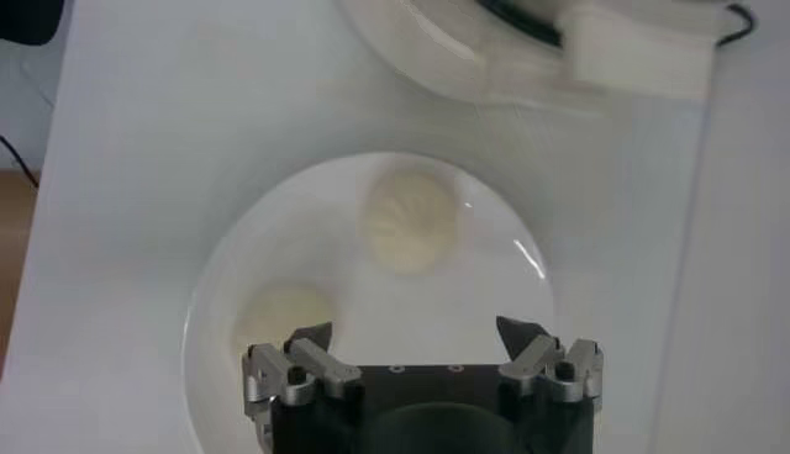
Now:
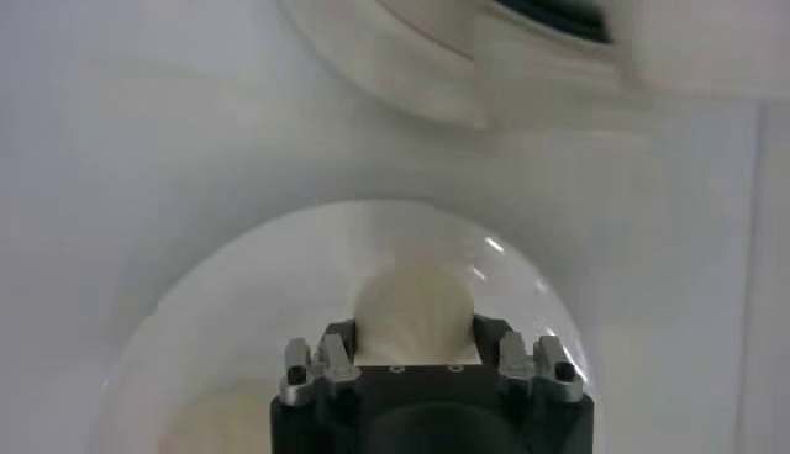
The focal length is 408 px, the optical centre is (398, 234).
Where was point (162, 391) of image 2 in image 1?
[236, 283]
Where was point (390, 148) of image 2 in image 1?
[409, 113]
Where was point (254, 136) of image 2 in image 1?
[306, 97]
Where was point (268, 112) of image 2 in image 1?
[317, 79]
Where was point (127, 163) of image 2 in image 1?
[211, 112]
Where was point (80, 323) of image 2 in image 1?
[174, 231]
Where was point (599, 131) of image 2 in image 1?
[572, 110]
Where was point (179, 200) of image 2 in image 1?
[248, 143]
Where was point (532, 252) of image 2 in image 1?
[514, 202]
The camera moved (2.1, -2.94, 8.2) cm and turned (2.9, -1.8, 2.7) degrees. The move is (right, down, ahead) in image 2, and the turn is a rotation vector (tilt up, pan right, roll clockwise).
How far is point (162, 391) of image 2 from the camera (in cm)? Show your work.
Same point in image 1: (236, 283)
Lens distortion: small
Without the rotation = (236, 283) rotated by (-2.9, 1.8, -2.7) degrees = (252, 311)
Disparity in x = 252 - 162 = 90 px
Pixels from centre = 252 - 398 = -146 px
Depth = (focal length * move right - pixels from centre * move ahead) / disparity = (408 * 2.1 - (-146) * 8.2) / 90 = (856.8 - (-1197.2)) / 90 = 2054 / 90 = 22.8 cm
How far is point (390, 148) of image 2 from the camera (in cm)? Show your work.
Same point in image 1: (409, 113)
Lens distortion: small
Without the rotation = (409, 113) rotated by (-2.9, 1.8, -2.7) degrees = (416, 134)
Disparity in x = 416 - 390 = 26 px
Pixels from centre = 416 - 398 = 18 px
Depth = (focal length * move right - pixels from centre * move ahead) / disparity = (408 * 2.1 - 18 * 8.2) / 26 = (856.8 - 147.6) / 26 = 709.2 / 26 = 27.3 cm
